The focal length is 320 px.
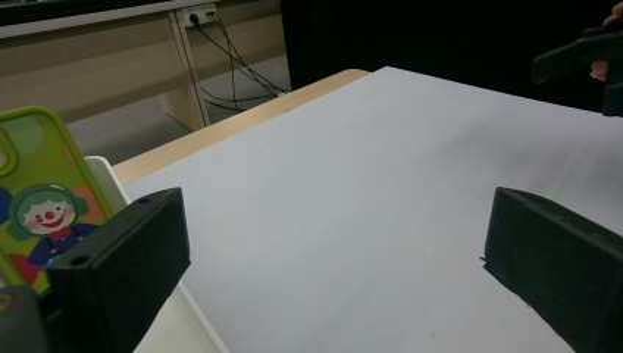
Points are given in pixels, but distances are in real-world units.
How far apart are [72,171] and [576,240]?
0.982 feet

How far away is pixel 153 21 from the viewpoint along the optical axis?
141.7 centimetres

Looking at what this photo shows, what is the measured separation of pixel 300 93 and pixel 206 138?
222 mm

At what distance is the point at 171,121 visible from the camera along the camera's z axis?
204.9 centimetres

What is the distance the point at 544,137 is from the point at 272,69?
2.387 m

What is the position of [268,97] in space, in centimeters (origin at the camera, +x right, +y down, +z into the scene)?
(-29.5, -54.6, 220.6)

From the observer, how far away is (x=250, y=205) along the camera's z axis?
34.2cm

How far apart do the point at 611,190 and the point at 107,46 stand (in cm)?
166.0

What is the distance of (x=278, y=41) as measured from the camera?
1909 millimetres

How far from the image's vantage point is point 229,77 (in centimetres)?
232.8

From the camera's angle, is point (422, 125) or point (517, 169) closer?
point (517, 169)

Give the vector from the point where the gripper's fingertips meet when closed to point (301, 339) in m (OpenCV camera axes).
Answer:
(-0.016, 0.106, 0.109)

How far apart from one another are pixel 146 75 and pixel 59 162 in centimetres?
146.8

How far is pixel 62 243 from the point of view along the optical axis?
241 millimetres

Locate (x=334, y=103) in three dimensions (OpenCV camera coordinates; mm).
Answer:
(40, -125, 545)

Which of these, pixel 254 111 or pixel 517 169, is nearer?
pixel 517 169

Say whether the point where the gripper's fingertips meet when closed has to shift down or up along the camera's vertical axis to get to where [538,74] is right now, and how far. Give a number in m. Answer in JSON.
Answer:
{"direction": "up", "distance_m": 0.105}

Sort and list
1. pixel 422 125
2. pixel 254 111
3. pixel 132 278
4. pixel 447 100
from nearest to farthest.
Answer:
pixel 132 278 < pixel 422 125 < pixel 447 100 < pixel 254 111

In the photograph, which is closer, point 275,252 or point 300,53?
point 275,252

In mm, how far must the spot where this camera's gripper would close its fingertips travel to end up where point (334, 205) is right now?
224

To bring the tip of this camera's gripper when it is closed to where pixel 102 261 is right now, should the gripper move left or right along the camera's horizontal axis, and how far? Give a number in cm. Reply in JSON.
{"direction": "left", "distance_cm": 4.8}

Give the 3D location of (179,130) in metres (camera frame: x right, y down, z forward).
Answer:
(-0.797, -0.284, 1.940)

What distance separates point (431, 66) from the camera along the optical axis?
1117 mm

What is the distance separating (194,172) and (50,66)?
4.265ft

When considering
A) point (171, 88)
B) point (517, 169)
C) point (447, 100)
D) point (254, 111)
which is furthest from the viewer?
point (171, 88)

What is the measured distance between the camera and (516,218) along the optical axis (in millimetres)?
81

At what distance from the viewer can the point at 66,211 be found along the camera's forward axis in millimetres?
243
